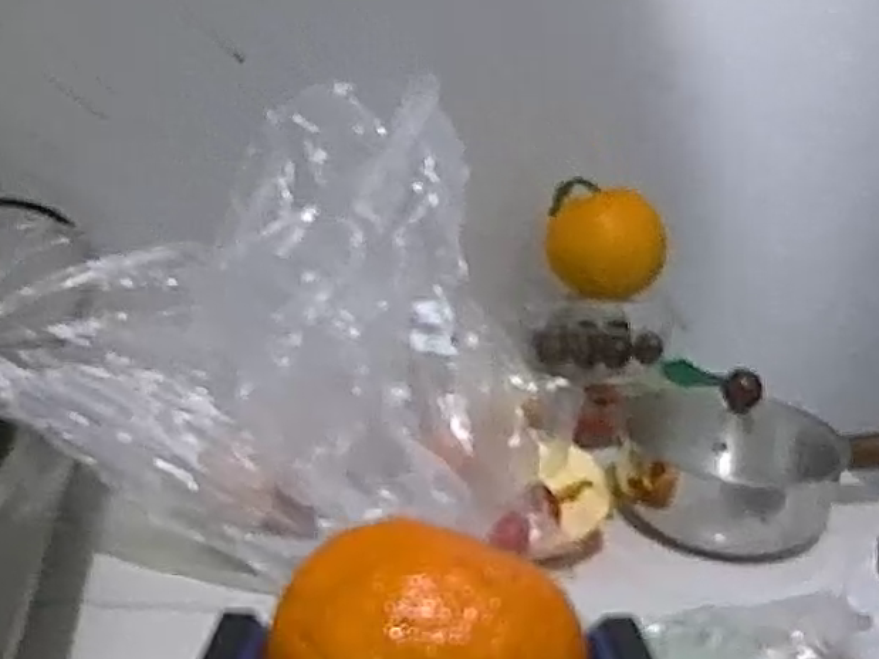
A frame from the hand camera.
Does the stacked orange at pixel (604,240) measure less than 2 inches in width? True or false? False
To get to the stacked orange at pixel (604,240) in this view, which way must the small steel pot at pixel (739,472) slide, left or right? Left
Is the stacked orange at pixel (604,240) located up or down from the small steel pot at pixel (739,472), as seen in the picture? Up
